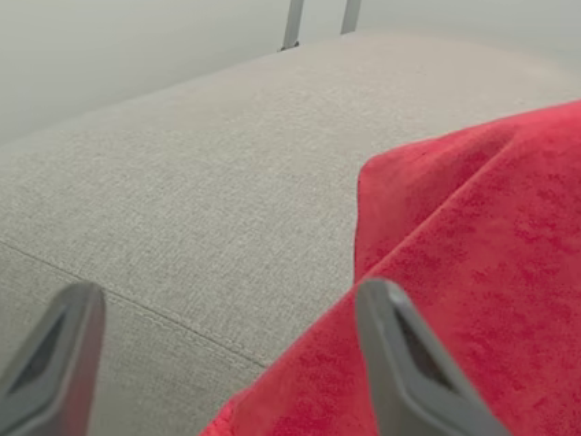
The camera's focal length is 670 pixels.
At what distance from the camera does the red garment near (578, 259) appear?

7.1 in.

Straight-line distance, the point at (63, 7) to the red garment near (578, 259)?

33.7 in.

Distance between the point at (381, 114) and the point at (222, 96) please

5.8 in.

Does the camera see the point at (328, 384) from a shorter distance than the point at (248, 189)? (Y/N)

Y.

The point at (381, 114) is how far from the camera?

24.2 in.

